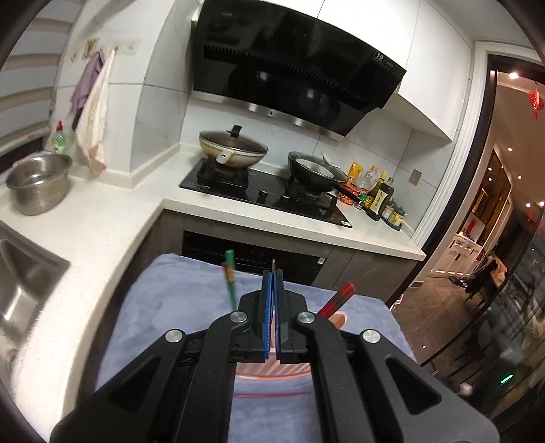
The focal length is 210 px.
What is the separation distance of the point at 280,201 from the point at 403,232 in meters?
0.85

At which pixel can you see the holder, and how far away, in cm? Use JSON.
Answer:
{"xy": [273, 371], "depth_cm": 28.6}

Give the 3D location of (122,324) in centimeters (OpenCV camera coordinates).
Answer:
(-29.9, 20.6, 29.9)

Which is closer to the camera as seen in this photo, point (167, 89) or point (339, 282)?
point (167, 89)

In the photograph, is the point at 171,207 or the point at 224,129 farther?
the point at 224,129

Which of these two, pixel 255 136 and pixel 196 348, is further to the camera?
pixel 255 136

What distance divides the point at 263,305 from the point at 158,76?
78.4cm

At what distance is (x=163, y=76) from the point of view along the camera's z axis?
0.54 meters

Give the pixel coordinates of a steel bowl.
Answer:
[37, 184]

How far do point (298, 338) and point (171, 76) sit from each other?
3.021 ft

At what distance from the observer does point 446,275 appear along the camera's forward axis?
2.60 m

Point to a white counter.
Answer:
[85,245]

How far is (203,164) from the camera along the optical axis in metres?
0.84

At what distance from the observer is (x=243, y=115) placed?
1.06 metres

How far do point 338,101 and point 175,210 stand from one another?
2.977ft

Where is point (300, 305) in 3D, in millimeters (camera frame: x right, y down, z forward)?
(14, 42, 99)

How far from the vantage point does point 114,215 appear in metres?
0.46

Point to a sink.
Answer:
(20, 283)

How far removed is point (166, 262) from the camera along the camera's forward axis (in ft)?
1.58

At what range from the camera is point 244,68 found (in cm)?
78.2

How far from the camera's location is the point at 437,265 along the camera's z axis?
2.37 metres
